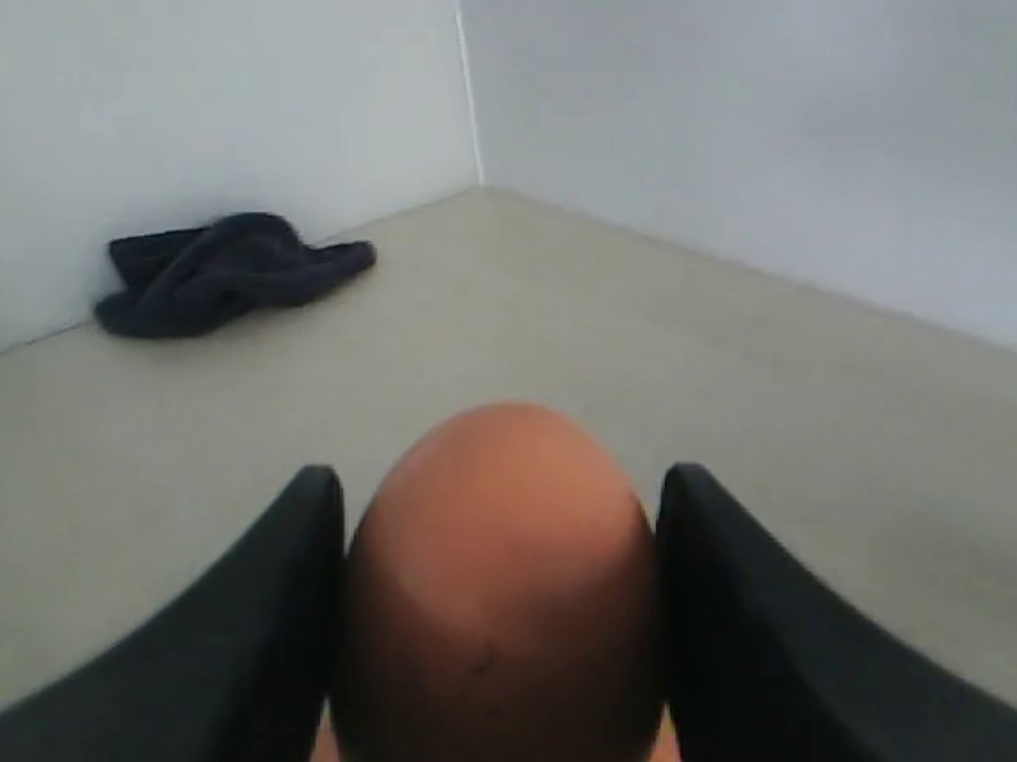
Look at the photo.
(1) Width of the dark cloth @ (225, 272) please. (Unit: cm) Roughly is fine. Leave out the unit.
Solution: 8
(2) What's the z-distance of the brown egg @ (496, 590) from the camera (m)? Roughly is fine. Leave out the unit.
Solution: 0.09
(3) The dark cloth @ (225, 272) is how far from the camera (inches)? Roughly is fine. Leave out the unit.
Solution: 25
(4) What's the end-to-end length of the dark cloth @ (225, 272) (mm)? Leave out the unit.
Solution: 210
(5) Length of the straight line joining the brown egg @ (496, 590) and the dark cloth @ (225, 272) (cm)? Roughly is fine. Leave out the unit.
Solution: 58
